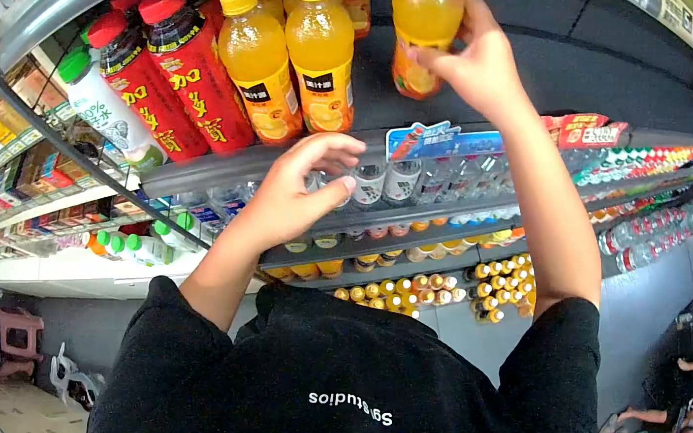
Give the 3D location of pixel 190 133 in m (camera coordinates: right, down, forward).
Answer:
(-0.187, -0.099, 0.319)

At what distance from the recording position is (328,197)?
260mm

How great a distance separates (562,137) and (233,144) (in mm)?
501

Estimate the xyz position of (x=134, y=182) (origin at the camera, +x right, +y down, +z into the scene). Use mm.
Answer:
(-307, -49, 358)

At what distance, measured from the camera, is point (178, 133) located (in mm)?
309

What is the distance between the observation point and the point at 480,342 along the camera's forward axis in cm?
135.0

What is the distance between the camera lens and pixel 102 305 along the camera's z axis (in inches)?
51.83

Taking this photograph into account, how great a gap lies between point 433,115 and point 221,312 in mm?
357

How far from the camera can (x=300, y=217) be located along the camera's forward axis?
26.0cm

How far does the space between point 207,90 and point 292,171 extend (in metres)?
0.12

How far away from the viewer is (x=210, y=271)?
0.29 m

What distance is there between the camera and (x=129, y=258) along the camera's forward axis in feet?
2.21

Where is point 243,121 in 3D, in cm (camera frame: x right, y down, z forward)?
(-12.0, -11.2, 32.8)

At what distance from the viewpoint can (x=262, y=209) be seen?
0.879 feet

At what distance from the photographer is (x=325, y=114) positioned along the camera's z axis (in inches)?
12.75
